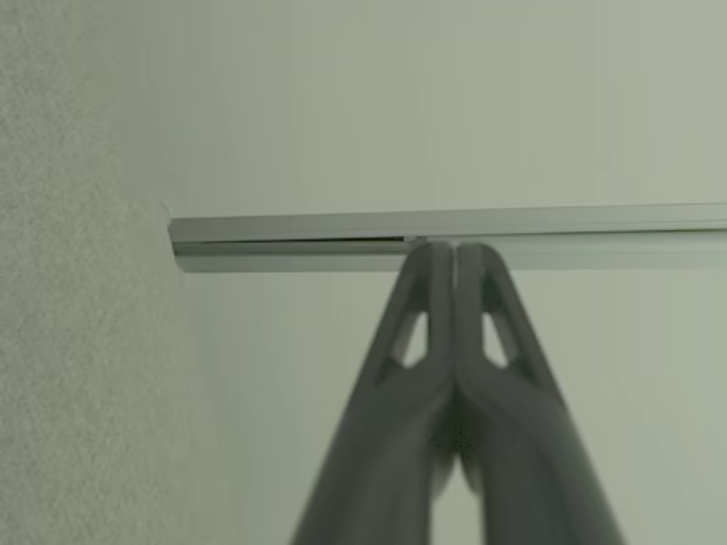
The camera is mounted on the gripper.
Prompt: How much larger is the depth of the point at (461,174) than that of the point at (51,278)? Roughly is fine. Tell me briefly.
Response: The point at (461,174) is farther by 40 cm.

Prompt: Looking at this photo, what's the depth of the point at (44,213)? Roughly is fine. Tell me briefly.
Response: That's 30 cm.

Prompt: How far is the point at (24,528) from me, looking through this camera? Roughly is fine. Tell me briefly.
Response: Depth: 28 cm.

